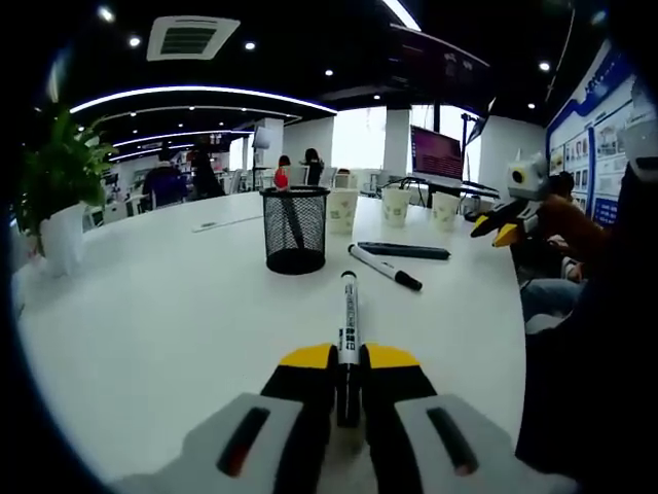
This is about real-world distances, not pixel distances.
> Measure the spot at pixel (308, 163) to the spot at pixel (200, 318), straight line.
Approximately 3.415m
> Measure the spot at pixel (434, 351) to the spot at pixel (406, 327), straight line.
Approximately 0.035m
> Measure the spot at pixel (356, 298) to the spot at pixel (235, 113), straight line.
Approximately 6.572m
> How much farther away does the spot at pixel (235, 113) sit than the spot at pixel (356, 298)?
Approximately 4.461m
> Could you figure out which of the spot at pixel (200, 318) and the spot at pixel (194, 361) is farther away?
The spot at pixel (200, 318)
> The spot at pixel (308, 163) nearer to the lens than the spot at pixel (406, 327)? True or false?
False
